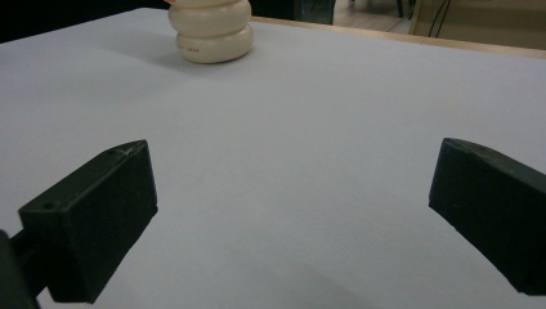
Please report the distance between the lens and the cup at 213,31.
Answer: 33 centimeters.
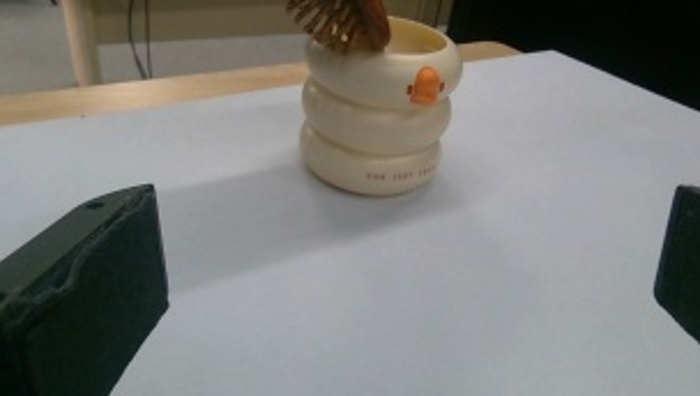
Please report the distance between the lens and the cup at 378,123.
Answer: 31 centimeters.
